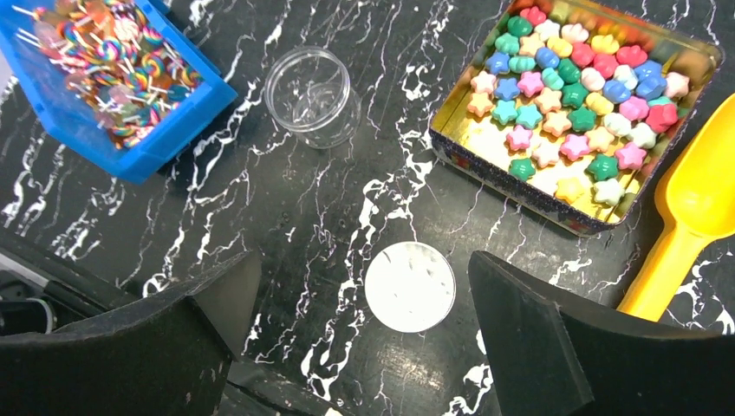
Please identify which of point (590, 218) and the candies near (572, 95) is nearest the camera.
Point (590, 218)

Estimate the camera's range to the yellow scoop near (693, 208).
298 millimetres

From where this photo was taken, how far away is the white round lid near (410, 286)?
345 millimetres

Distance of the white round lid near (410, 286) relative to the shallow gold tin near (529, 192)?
131 millimetres

